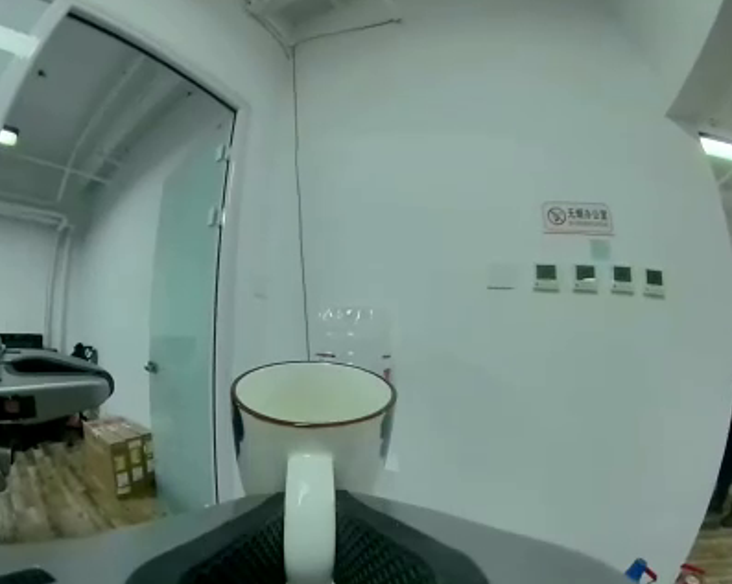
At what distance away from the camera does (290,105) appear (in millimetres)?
1469

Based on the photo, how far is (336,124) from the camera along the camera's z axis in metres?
1.332

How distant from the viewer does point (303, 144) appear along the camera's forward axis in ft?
4.535

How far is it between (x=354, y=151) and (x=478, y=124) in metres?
0.529

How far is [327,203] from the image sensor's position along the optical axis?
4.141 feet

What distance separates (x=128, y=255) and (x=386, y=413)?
2.807m

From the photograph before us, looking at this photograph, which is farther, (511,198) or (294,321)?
(294,321)

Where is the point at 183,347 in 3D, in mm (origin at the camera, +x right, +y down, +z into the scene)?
(-886, 241, 1155)

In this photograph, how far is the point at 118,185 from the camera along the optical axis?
7.577 ft

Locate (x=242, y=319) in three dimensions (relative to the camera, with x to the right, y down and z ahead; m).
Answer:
(-0.533, 0.107, 1.129)

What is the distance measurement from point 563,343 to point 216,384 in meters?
1.284

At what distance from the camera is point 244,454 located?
9.2 cm

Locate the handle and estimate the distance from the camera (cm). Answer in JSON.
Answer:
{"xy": [306, 518], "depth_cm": 6.9}

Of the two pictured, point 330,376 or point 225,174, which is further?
point 225,174

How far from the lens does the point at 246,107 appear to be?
4.091 ft

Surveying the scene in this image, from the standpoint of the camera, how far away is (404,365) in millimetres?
1018

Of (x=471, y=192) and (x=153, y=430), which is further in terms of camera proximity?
(x=153, y=430)

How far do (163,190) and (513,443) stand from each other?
2.401 metres
